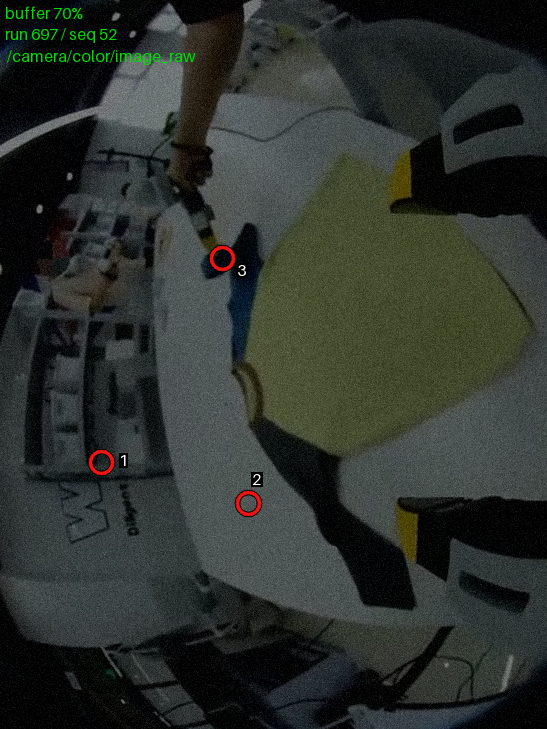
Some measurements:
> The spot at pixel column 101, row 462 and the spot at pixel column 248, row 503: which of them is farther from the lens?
The spot at pixel column 101, row 462
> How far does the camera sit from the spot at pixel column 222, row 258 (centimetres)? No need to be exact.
44 cm
